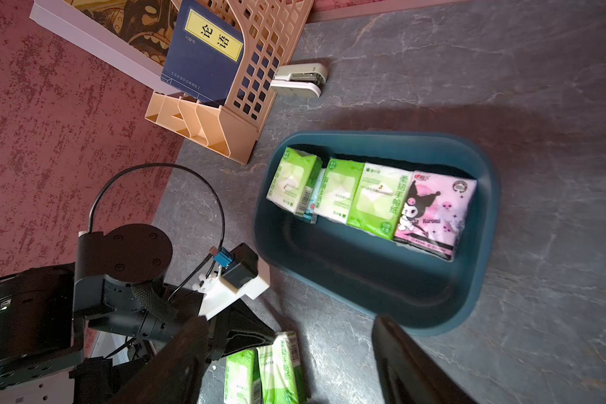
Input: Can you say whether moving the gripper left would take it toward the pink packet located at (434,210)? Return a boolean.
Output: False
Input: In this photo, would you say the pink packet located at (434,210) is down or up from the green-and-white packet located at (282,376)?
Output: Up
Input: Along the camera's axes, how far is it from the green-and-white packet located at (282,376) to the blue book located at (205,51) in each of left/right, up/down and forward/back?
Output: Left by 136 millimetres, up by 450 millimetres, forward by 107 millimetres
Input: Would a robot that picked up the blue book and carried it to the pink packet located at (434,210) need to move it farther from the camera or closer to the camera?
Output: Closer
